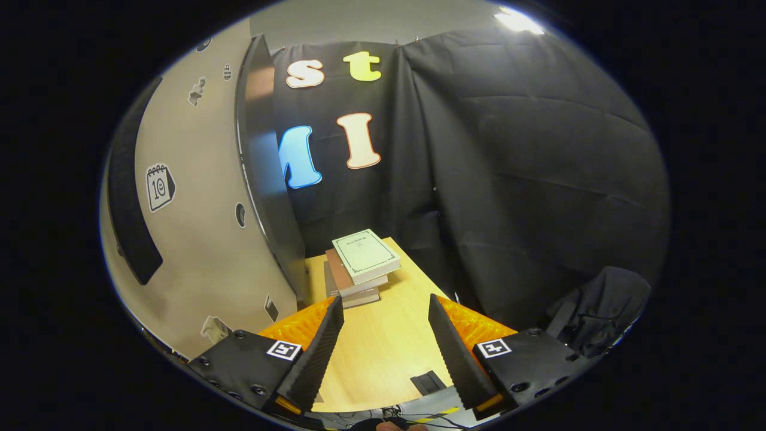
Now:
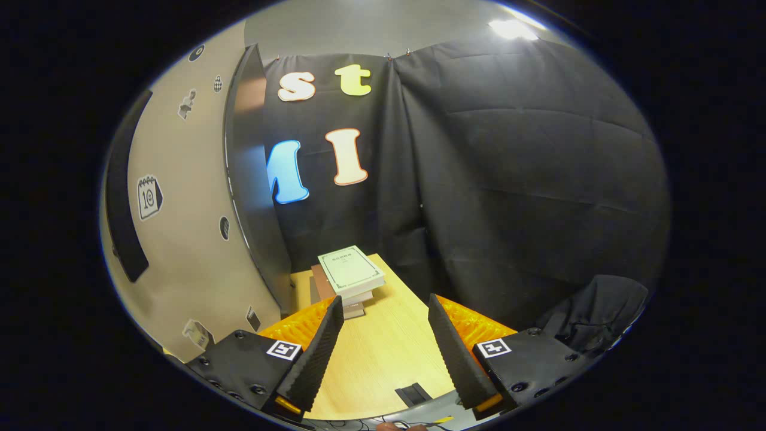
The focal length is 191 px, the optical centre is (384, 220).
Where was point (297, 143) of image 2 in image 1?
[308, 129]
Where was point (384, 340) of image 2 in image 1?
[399, 324]
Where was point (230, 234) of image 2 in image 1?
[246, 220]
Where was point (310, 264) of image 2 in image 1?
[325, 248]
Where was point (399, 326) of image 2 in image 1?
[414, 310]
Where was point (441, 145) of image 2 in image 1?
[454, 129]
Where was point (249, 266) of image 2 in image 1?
[266, 252]
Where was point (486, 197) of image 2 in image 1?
[500, 182]
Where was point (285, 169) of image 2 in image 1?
[297, 154]
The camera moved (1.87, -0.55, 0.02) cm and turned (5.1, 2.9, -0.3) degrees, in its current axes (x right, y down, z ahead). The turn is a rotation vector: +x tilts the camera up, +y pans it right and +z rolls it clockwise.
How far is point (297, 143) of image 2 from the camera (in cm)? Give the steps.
Same point in image 1: (308, 129)
Lens distortion: too large to triangulate
Estimated depth ≈ 73.0 cm
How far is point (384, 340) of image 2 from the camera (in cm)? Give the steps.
Same point in image 1: (399, 324)
Lens distortion: too large to triangulate
Estimated depth ≈ 44.6 cm
